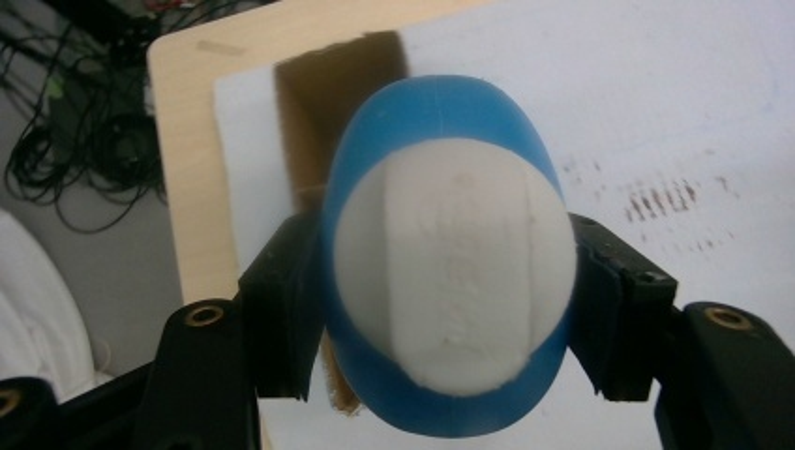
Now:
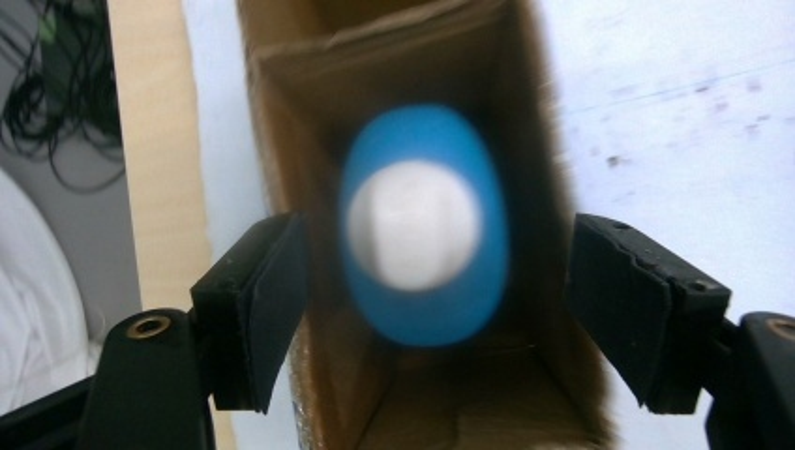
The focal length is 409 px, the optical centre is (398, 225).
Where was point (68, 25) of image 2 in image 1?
[77, 84]
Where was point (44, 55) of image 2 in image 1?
[52, 109]
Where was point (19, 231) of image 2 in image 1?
[27, 271]
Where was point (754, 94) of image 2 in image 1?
[599, 174]
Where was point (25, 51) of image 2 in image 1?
[35, 105]
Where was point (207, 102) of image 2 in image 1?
[237, 181]
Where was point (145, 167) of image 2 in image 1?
[190, 227]
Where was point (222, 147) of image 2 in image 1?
[249, 213]
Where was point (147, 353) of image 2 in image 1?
on the gripper
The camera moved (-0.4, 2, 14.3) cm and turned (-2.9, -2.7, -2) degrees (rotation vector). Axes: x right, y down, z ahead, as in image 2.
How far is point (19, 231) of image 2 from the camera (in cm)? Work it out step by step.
In image 1: (27, 271)
Lens distortion: small
Without the rotation = (27, 271) rotated by (2.9, 2.7, 2) degrees = (61, 237)
Shift in x = 61 - 19 = 42 px
Pixels from centre = 61 - 398 = -337 px
Depth = (focal length * move right - pixels from centre * move ahead) / shift = (409 * (-0.4) - (-337) * 14.3) / 42 = (-163.6 - (-4819.1)) / 42 = 4655.5 / 42 = 110.8 cm
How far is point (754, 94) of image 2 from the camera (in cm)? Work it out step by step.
In image 1: (599, 174)
Lens distortion: small
Without the rotation = (599, 174) rotated by (2.9, 2.7, 2) degrees = (627, 159)
Shift in x = 627 - 754 = -127 px
Pixels from centre = 627 - 398 = 229 px
Depth = (focal length * move right - pixels from centre * move ahead) / shift = (409 * (-0.4) - 229 * 14.3) / (-127) = (-163.6 - 3274.7) / (-127) = -3438.3 / (-127) = 27.1 cm
